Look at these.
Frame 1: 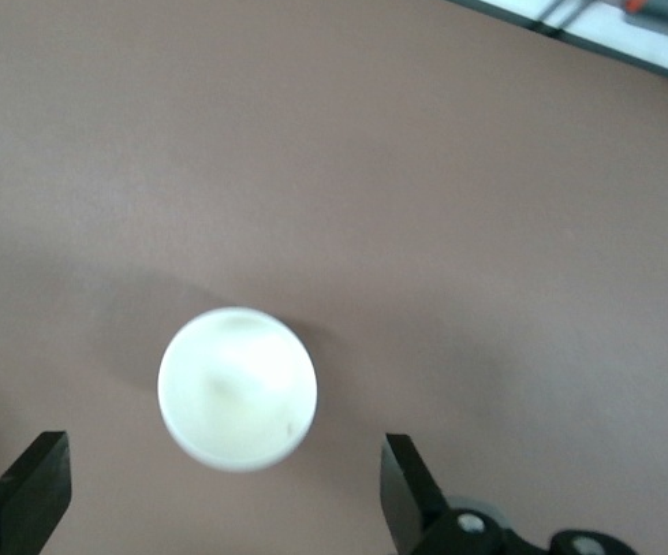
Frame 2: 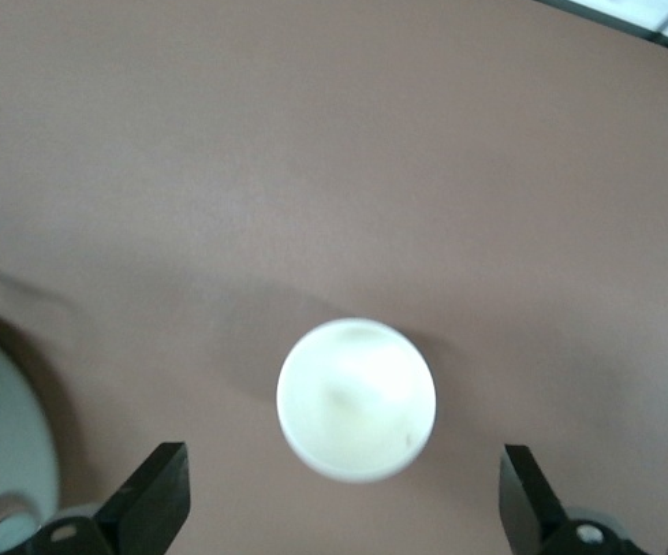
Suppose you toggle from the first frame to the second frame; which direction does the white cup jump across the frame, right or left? Right
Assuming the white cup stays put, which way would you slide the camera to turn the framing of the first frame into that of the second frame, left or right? Left
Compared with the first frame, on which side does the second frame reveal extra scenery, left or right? Left
